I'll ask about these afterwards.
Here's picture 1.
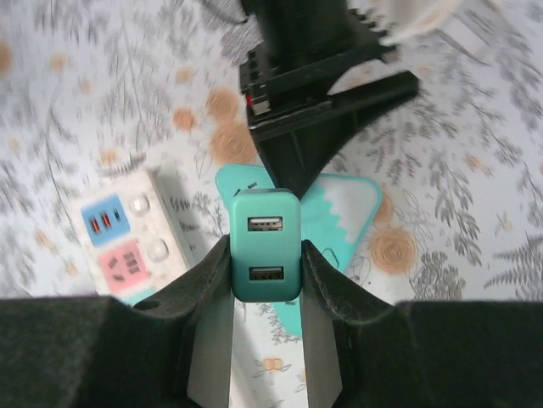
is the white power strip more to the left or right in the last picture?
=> left
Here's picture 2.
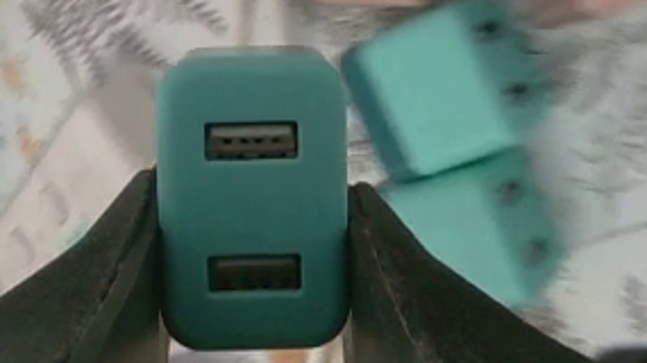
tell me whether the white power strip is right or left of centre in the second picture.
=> left
